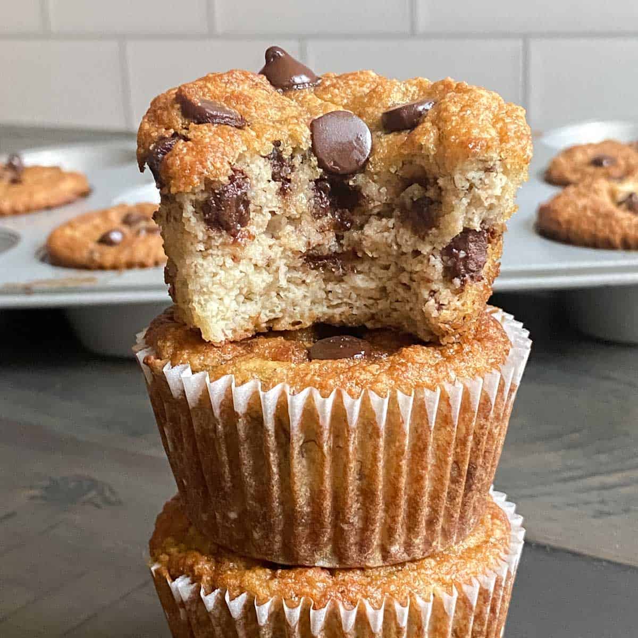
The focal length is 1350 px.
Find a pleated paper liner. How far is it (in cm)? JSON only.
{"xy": [335, 462], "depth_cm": 24.0}
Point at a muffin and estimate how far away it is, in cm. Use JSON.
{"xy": [332, 197], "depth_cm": 24.2}
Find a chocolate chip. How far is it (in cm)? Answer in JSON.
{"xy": [208, 111], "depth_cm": 23.5}
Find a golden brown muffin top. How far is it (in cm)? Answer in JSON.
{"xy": [351, 92], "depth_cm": 25.0}
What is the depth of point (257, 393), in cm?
23.6
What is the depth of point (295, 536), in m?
0.246
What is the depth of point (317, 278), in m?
0.246
